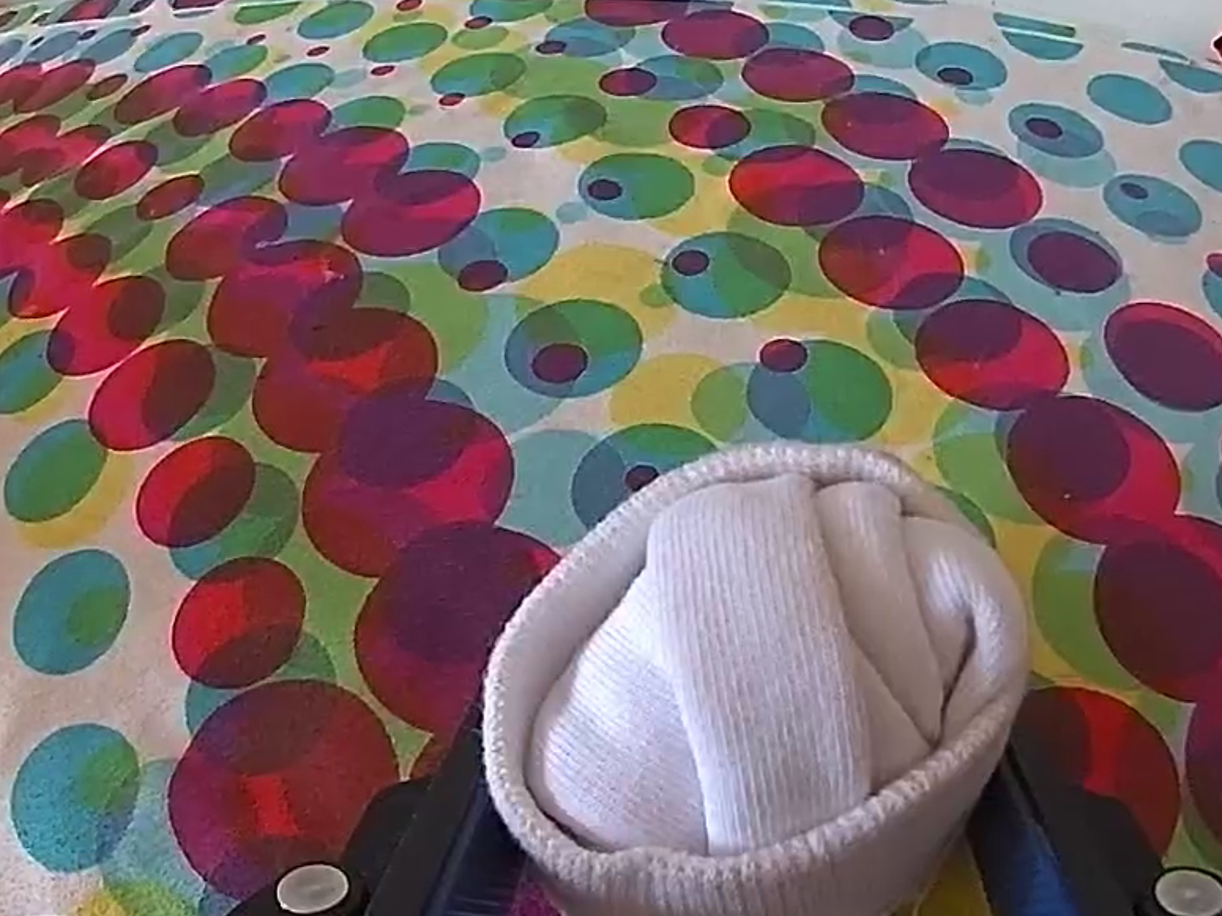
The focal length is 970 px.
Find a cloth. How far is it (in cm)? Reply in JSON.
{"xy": [752, 710], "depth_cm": 8.3}
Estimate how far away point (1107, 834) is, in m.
0.085
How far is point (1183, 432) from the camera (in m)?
0.162
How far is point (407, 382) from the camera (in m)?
0.164
